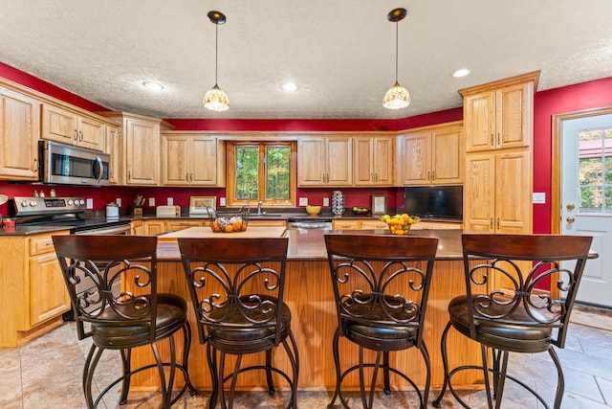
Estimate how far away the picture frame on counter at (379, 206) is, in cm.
453.5
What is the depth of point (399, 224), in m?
1.918
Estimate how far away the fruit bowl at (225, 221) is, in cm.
208.0
